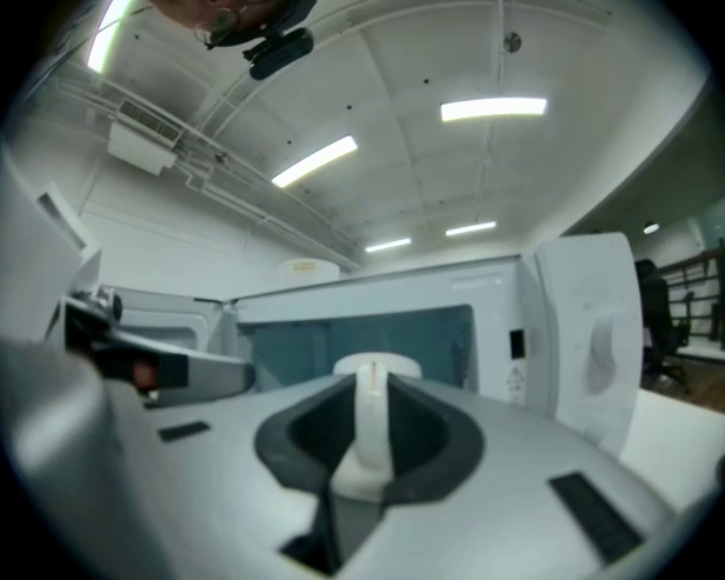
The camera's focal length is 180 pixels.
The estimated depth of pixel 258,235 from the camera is 332 cm.
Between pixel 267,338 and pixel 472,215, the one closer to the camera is pixel 267,338.
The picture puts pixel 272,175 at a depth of 306 cm.
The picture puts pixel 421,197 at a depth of 396 cm.
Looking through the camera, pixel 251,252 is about 313 cm away.
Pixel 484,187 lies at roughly 334 cm from the camera.
